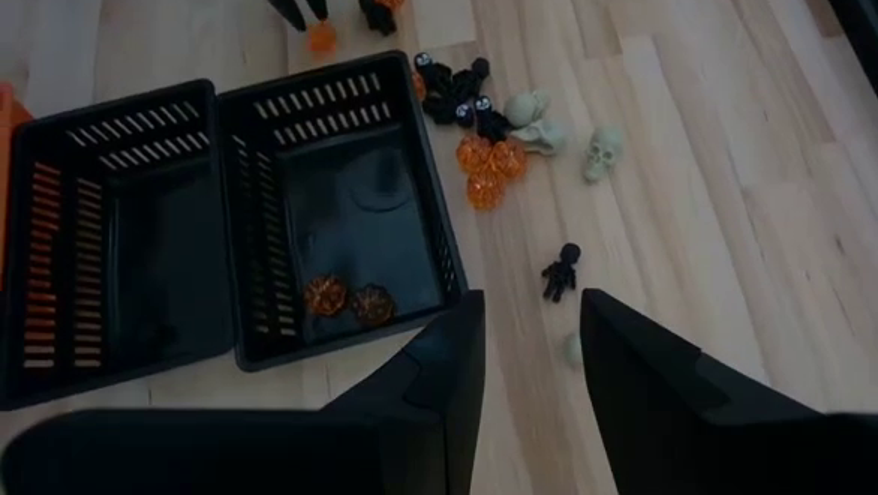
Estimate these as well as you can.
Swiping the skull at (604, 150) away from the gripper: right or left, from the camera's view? right
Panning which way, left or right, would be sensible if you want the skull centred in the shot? right
